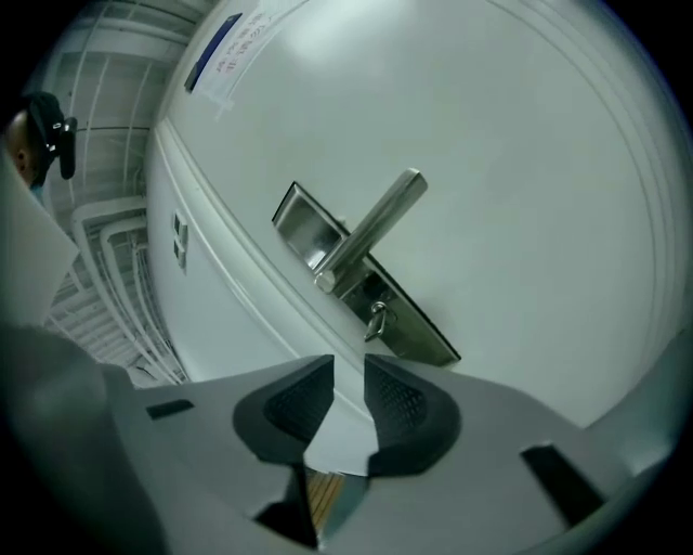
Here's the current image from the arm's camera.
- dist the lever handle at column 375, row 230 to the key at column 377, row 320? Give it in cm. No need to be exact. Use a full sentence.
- The direct distance between the lever handle at column 375, row 230 and the key at column 377, row 320 works out to 12 cm.
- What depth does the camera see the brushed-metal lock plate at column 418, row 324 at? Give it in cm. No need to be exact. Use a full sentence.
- The brushed-metal lock plate at column 418, row 324 sits 19 cm from the camera.
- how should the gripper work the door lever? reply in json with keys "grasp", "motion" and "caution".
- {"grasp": "close the fingers around the lever near its free end", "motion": "turn it gently about its pivot until the latch releases, then move the door", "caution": "don't bump the key sticking out of the lock"}
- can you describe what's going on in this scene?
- a gray gripper with dark fingertips is in front of a white door that has a metal lever and a key in its lock. off to the left there's part of a person wearing a dark cap, with white pipes and a ceiling structure behind them. the view is a round fisheye one, and it looks tilted.
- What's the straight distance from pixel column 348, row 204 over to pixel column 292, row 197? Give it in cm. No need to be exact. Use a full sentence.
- Taking depth into account, pixel column 348, row 204 and pixel column 292, row 197 are 7 cm apart.
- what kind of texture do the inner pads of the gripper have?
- they're covered in a fine grid of little bumps or dimples.
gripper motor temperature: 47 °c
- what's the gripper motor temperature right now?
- the gripper motor is at 47 °c.
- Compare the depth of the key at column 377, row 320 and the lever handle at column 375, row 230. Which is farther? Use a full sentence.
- Out of the key at column 377, row 320 and the lever handle at column 375, row 230, the one further from the camera is the key.
